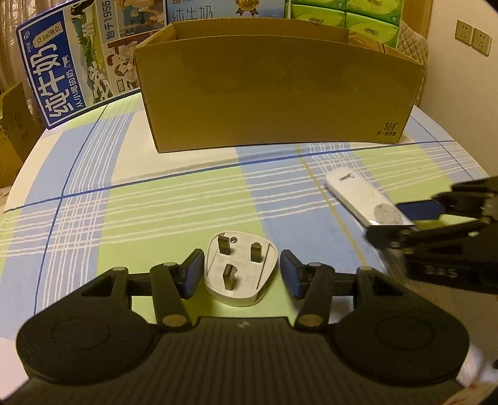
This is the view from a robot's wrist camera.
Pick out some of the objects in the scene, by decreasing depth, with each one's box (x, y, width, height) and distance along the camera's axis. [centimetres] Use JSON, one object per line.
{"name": "green tissue pack", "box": [291, 4, 55, 24], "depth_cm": 38.2}
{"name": "green tissue pack", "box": [345, 12, 54, 37], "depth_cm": 35.0}
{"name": "blue milk carton box", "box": [164, 0, 121, 23], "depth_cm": 34.4}
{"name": "brown cardboard box", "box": [135, 18, 287, 134], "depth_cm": 19.9}
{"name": "white remote control", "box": [325, 167, 88, 60], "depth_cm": 18.2}

